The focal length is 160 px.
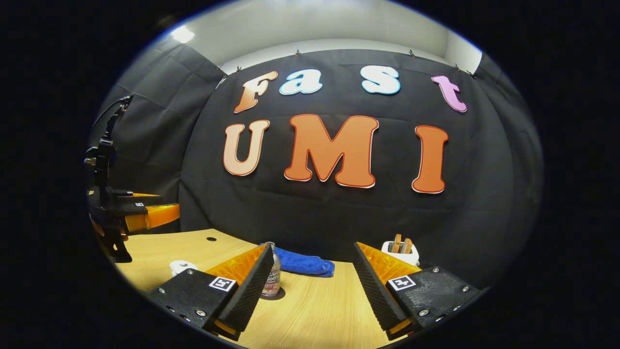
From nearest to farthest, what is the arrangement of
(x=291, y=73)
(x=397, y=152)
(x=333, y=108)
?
(x=397, y=152) → (x=333, y=108) → (x=291, y=73)

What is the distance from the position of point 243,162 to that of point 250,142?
0.371ft

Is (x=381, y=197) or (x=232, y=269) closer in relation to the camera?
(x=232, y=269)

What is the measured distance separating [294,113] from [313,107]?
0.089 meters

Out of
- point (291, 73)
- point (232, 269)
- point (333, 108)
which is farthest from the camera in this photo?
point (291, 73)

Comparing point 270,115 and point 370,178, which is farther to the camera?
point 270,115

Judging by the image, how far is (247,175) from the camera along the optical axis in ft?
2.224

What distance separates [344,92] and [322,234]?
696 mm

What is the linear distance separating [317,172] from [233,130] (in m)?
0.544

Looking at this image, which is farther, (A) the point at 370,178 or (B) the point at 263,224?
(B) the point at 263,224

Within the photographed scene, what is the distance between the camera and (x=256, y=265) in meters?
0.096

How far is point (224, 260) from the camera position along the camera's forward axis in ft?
1.442

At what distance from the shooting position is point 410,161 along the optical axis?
47.9 cm

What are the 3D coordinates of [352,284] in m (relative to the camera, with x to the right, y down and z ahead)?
(0.138, 0.403, 0.393)

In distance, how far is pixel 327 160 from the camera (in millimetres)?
574

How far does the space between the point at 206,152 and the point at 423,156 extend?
1.105m

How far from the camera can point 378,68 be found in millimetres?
562

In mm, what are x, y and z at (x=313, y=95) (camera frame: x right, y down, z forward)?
(7, -435, 628)

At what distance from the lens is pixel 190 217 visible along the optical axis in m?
0.751

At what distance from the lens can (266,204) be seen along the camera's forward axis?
0.642m

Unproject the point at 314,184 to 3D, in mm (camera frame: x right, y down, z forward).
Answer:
(10, 27, 589)

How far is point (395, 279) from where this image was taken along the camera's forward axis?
0.064 m

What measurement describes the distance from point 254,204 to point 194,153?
2.056 ft
